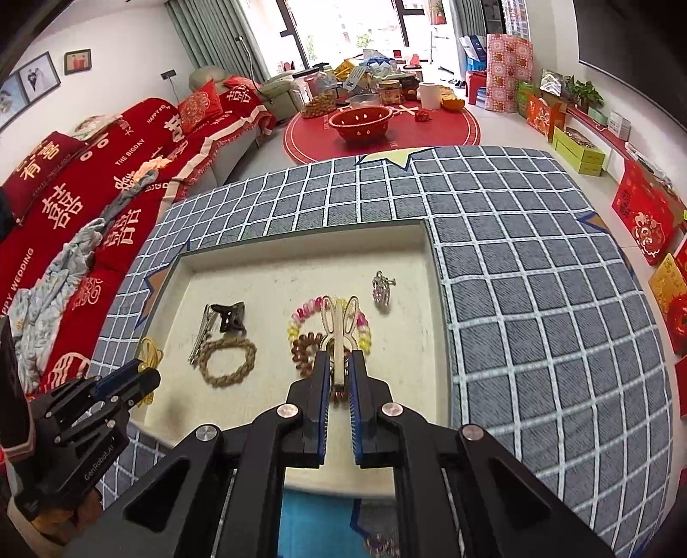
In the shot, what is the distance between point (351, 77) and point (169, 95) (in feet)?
7.091

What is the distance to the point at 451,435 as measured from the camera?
2.58 inches

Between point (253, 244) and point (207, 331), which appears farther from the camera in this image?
point (253, 244)

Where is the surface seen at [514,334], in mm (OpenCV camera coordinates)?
(141, 32, 173)

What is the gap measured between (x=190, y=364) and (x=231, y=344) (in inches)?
2.16

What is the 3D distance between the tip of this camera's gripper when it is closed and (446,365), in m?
0.072

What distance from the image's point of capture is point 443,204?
0.270 meters

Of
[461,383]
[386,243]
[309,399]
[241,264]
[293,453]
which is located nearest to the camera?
[293,453]

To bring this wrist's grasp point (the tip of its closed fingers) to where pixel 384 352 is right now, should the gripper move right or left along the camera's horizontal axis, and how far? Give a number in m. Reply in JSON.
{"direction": "right", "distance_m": 0.035}

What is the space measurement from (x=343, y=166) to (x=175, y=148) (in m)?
1.670

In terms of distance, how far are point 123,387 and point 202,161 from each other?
1379 millimetres

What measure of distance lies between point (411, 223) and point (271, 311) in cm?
15.0

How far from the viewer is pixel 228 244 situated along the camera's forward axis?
0.269 meters

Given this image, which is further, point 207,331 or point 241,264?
point 241,264

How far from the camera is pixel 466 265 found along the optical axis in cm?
21.9

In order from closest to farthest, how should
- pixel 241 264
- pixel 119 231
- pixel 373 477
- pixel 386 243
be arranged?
pixel 373 477 → pixel 386 243 → pixel 241 264 → pixel 119 231

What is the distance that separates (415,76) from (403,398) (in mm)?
1286

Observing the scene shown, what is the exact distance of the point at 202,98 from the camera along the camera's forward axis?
1433mm

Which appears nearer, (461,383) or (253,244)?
(461,383)

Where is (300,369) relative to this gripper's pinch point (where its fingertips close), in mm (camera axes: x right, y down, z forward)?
(-29, 23, 71)

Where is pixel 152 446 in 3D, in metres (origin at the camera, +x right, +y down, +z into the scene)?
(-0.190, 0.158, 0.189)

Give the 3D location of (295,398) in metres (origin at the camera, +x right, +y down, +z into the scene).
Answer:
(-0.014, 0.037, 0.087)

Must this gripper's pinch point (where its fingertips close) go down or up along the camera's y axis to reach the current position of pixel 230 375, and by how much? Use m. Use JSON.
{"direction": "down", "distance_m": 0.034}

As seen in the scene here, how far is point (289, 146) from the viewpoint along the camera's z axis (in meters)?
0.765

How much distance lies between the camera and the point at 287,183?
0.384 metres

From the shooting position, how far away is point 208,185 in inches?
48.16

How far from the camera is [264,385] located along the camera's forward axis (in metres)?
0.201
